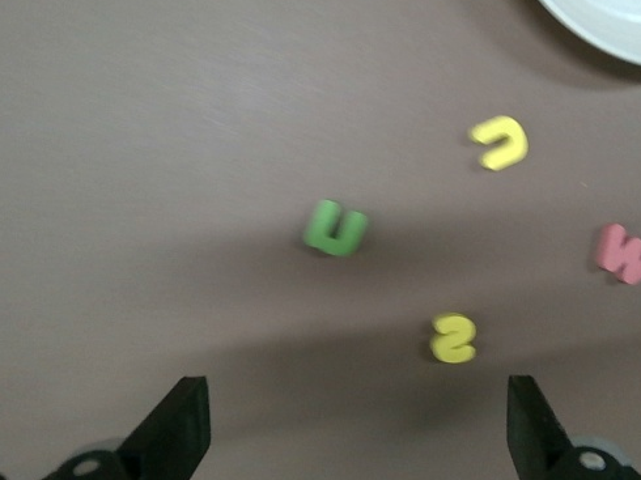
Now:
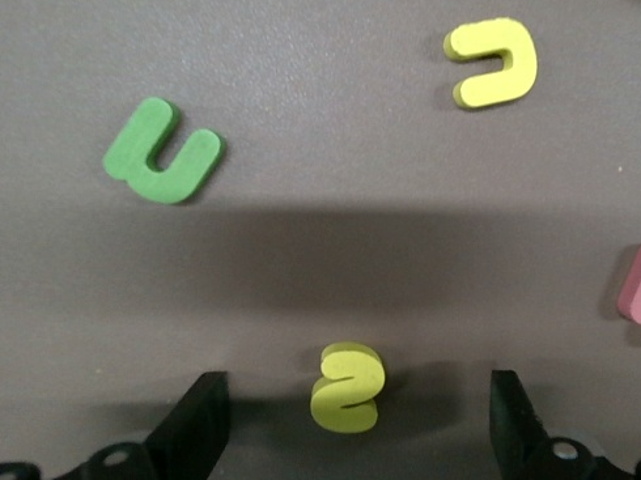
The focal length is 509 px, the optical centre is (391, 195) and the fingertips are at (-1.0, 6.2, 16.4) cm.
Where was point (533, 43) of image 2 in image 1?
[522, 129]
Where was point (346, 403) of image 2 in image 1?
[453, 346]
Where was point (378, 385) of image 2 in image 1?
[472, 334]
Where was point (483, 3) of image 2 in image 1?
[487, 107]
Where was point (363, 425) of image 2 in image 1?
[465, 357]
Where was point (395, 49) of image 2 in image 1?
[443, 144]
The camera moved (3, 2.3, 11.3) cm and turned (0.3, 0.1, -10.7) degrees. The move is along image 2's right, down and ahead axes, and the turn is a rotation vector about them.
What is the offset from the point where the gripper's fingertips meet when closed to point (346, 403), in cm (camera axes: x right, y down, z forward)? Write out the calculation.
In image 1: (453, 346)
Lens distortion: small
Without the rotation = (453, 346) rotated by (-0.3, -0.1, 10.7) degrees = (423, 358)
Shift in x = 423 - 346 = 77 px
Pixels from centre = 423 - 391 = 32 px
Depth = (focal length * move right - pixels from centre * move ahead) / shift = (509 * 3 - 32 * 11.3) / 77 = (1527 - 361.6) / 77 = 1165.4 / 77 = 15.1 cm
Right of the camera = (x - centre x) * depth / focal length = (346 - 391) * 15.1 / 509 = -1.3 cm
Down from the camera = (y - centre y) * depth / focal length = (403 - 195) * 15.1 / 509 = 6.2 cm
Offset = (right, down, depth) - fingertips = (-1.3, 6.2, 15.1) - (-1.0, 6.2, 16.4) = (-0.3, 0.0, -1.3) cm
Between the fingers? yes
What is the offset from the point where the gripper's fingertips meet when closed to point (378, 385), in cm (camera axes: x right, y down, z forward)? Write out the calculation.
In image 1: (472, 334)
Lens distortion: small
Without the rotation = (472, 334) rotated by (-0.3, -0.1, 10.7) degrees = (444, 349)
Shift in x = 444 - 378 = 66 px
Pixels from centre = 444 - 391 = 53 px
Depth = (focal length * move right - pixels from centre * move ahead) / shift = (509 * 3 - 53 * 11.3) / 66 = (1527 - 598.9) / 66 = 928.1 / 66 = 14.1 cm
Right of the camera = (x - centre x) * depth / focal length = (378 - 391) * 14.1 / 509 = -0.4 cm
Down from the camera = (y - centre y) * depth / focal length = (385 - 195) * 14.1 / 509 = 5.3 cm
Offset = (right, down, depth) - fingertips = (-0.4, 5.3, 14.1) - (-1.0, 6.2, 16.4) = (0.6, -0.9, -2.3) cm
Between the fingers? maybe
